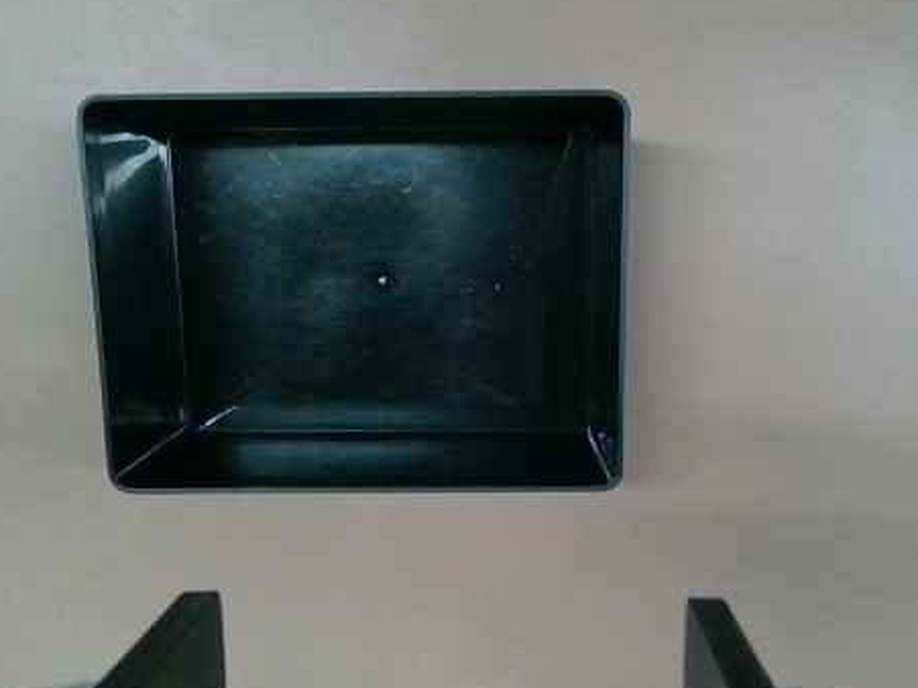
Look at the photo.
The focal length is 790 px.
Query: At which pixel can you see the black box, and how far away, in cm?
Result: (357, 100), 46.6 centimetres
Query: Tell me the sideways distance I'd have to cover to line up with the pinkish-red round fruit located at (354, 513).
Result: I don't see the pinkish-red round fruit anywhere in the frame.
